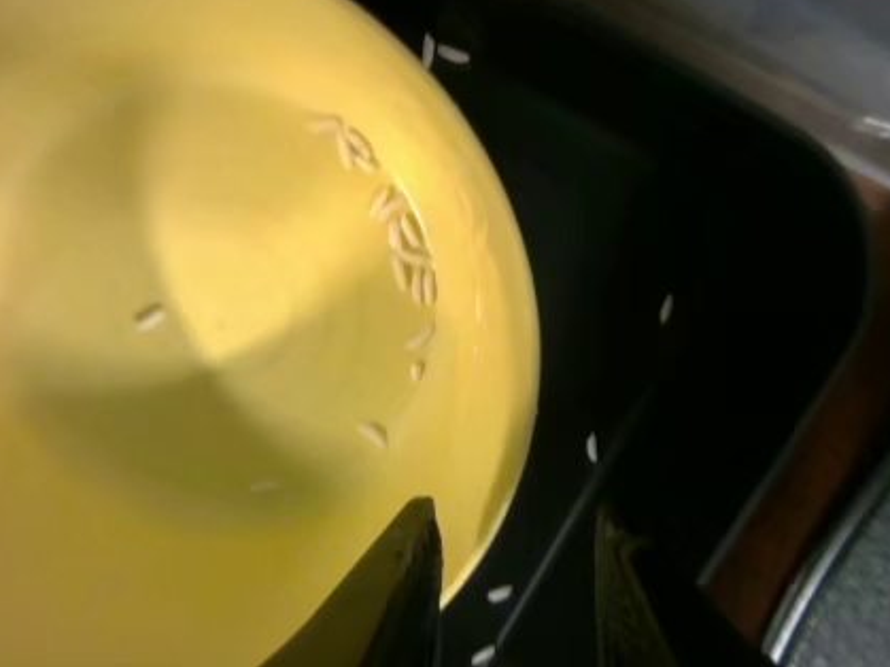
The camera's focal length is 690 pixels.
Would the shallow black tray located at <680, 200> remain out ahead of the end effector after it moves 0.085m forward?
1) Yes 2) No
2)
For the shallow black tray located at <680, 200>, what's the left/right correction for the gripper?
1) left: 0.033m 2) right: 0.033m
2)
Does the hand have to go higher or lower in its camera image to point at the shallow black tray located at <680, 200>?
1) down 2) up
2)
